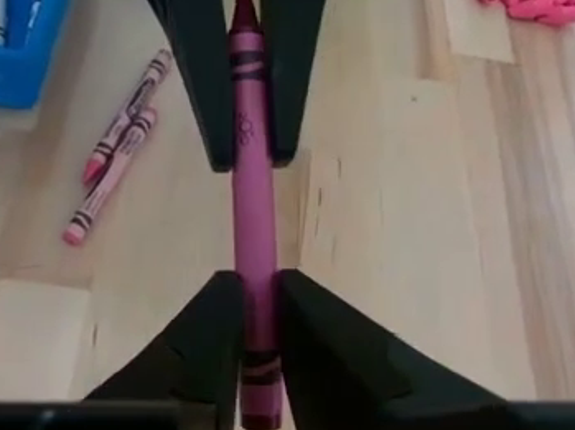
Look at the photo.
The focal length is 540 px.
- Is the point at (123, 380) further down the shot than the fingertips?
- Yes
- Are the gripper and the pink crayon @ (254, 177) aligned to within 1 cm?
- No
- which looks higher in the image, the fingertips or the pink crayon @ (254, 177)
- The pink crayon @ (254, 177)
